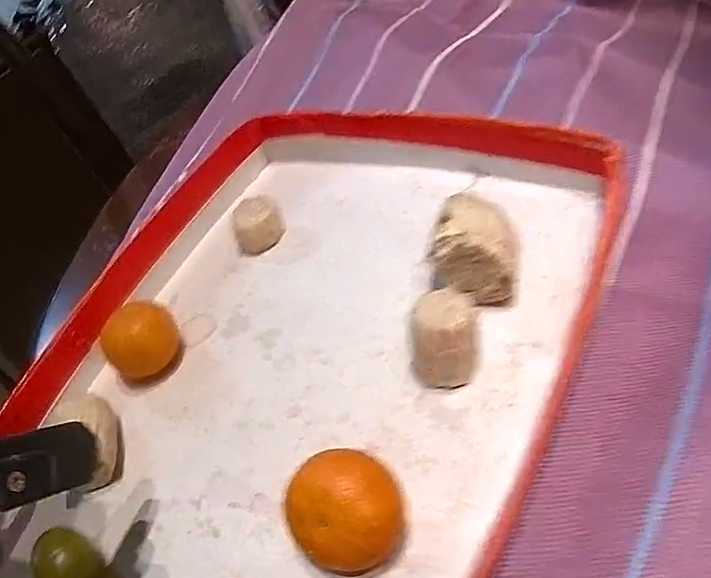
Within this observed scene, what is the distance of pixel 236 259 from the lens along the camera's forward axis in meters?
0.28

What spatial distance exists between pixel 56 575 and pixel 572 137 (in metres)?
0.27

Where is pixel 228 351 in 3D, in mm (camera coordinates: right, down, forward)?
(-52, 25, 236)

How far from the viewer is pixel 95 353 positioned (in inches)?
9.94

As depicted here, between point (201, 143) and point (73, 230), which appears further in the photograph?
point (73, 230)

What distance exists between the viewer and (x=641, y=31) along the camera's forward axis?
361 mm

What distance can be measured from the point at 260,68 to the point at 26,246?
0.90m

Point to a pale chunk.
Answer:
(103,439)

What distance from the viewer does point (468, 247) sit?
20.0cm

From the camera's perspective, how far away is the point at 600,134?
0.27 meters

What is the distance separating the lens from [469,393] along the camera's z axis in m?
0.19

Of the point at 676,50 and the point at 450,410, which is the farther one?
the point at 676,50

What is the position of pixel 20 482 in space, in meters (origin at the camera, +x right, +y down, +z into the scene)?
(-0.085, 0.044, 0.123)

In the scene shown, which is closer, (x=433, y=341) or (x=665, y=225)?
(x=433, y=341)

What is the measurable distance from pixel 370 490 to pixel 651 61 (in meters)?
0.33

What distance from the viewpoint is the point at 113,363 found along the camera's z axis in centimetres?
22.8

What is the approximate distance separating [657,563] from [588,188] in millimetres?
165

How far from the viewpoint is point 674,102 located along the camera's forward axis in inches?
11.18
